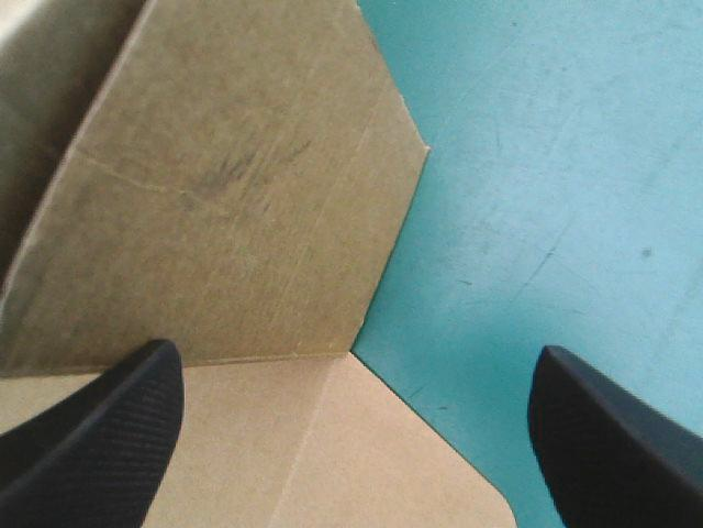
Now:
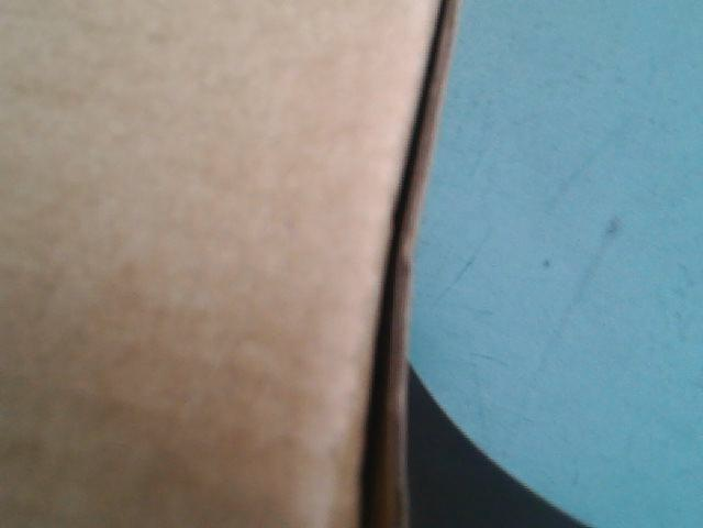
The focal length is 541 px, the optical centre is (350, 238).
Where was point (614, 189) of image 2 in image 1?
out of view
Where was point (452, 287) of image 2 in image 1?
[528, 283]
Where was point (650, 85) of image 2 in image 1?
out of view
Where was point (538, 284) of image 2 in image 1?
[637, 276]
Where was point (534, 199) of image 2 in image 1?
[626, 176]
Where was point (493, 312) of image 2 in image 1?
[581, 311]
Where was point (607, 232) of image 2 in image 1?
out of view
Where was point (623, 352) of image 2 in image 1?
out of view
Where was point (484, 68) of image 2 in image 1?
[556, 33]
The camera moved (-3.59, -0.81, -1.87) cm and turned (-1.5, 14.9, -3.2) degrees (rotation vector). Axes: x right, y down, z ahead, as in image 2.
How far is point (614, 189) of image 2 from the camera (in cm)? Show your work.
Match in image 1: out of view, so can't triangulate
Depth by eye ≈ 26.7 cm
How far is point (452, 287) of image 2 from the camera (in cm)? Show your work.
Match in image 1: (528, 283)
Lens distortion: small
Without the rotation = (528, 283) rotated by (1.5, -14.9, 3.2) degrees = (379, 272)
Parallax in x = 379 − 452 = -73 px
Pixels from centre = 379 − 350 = 29 px
Depth = (focal length × move right − pixels from centre × move ahead) / parallax = (541 × (-3.59) − 29 × (-1.87)) / (-73) = (-1942.19 − (-54.23)) / (-73) = -1887.96 / (-73) = 25.9 cm
